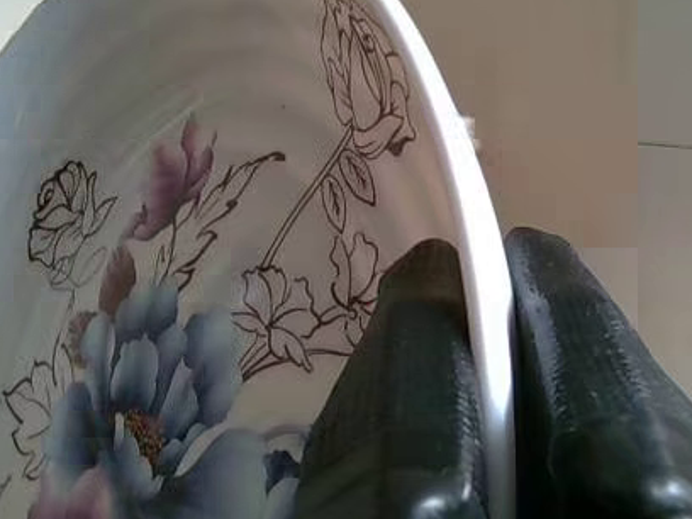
in the picture how much farther away pixel (194, 14) is than pixel (358, 355)
A) 152 millimeters B) 85 millimeters C) 270 millimeters
B
Which is the closer of the two, pixel (262, 150) or pixel (63, 394)?
A) pixel (262, 150) B) pixel (63, 394)
A
Is pixel (100, 318) further away from the camera than pixel (455, 326)?
A) No B) Yes
B
